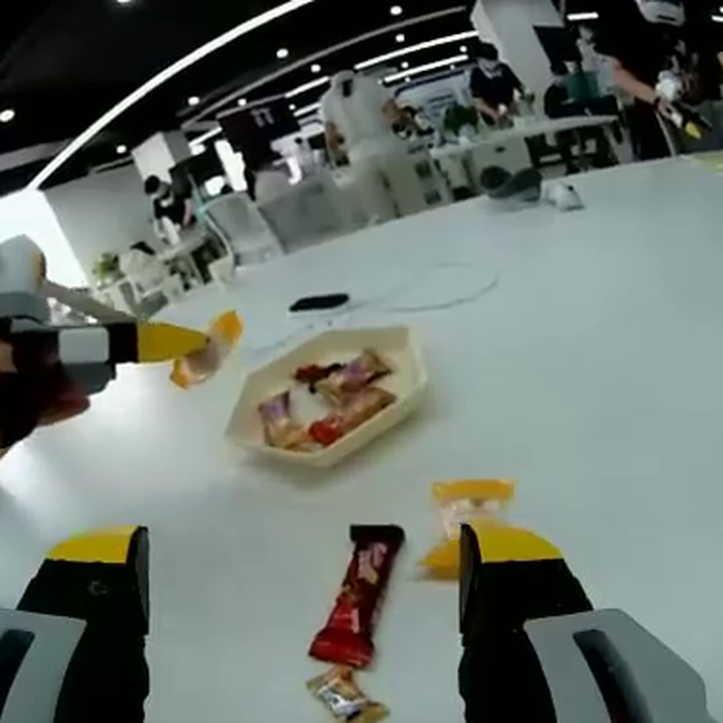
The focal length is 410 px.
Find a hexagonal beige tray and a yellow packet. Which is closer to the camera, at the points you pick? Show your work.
Hexagonal beige tray: pixel (393, 344), depth ≈ 42.9 cm
Yellow packet: pixel (193, 369), depth ≈ 26.5 cm
Compare the depths: 26.5 < 42.9
Answer: yellow packet
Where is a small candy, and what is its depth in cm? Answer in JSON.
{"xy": [346, 640], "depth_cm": 17.4}
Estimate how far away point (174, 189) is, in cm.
389.4
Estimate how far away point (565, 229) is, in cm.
55.3
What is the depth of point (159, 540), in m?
0.316
